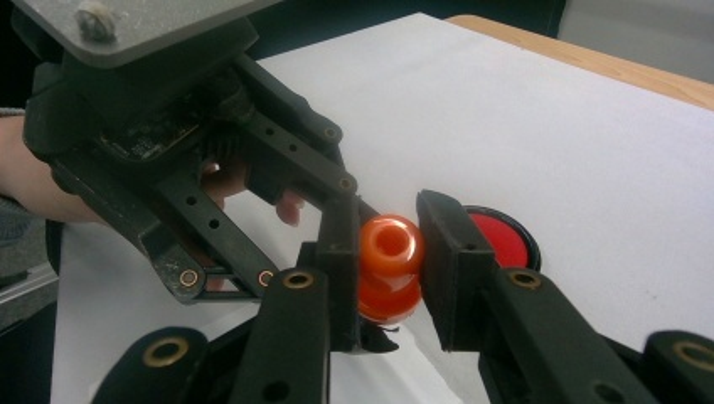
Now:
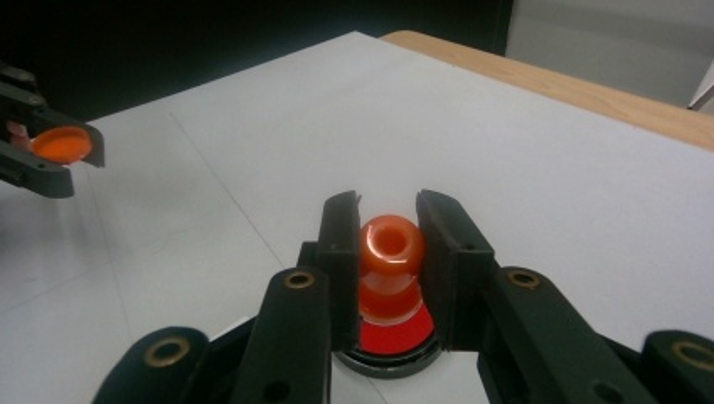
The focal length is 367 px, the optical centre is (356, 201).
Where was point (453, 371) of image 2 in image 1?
hidden
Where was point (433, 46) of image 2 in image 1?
[498, 30]
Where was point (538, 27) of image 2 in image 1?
[591, 21]
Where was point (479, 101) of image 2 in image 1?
[550, 83]
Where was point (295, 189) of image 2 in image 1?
[376, 151]
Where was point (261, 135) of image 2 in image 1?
[338, 103]
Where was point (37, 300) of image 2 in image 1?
hidden
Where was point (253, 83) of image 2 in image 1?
[324, 56]
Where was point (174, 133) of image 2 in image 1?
hidden
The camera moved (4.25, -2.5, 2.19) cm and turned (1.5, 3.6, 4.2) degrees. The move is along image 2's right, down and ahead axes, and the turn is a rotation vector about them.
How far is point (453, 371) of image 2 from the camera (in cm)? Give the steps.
Match in image 1: hidden, so can't triangulate
Estimated depth ≈ 17.3 cm
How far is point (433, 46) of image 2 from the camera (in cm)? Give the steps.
Match in image 1: (498, 30)
Lens distortion: small
With the camera's turn undone = (498, 30) rotated by (-1.5, -3.6, -4.2) degrees = (459, 36)
Disparity in x = 459 - 433 = 26 px
Pixels from centre = 459 - 356 = 103 px
Depth = (focal length * move right - pixels from centre * move ahead) / disparity = (367 * 4.25 - 103 * 2.19) / 26 = (1559.75 - 225.57) / 26 = 1334.18 / 26 = 51.3 cm
